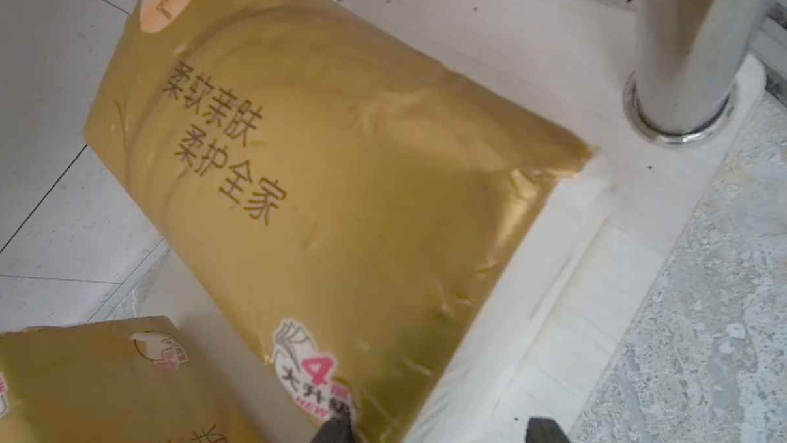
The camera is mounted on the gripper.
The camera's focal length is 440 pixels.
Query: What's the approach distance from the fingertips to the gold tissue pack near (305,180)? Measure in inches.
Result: Moving straight along its axis, the tool tip reaches the level of the gold tissue pack near (305,180) after 1.0in.
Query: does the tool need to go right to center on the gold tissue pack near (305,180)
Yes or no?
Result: no
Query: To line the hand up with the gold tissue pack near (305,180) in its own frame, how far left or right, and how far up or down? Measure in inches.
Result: To center the gold tissue pack near (305,180) on the tool axis, the gripper moves 1.2in to the left and 1.8in up.
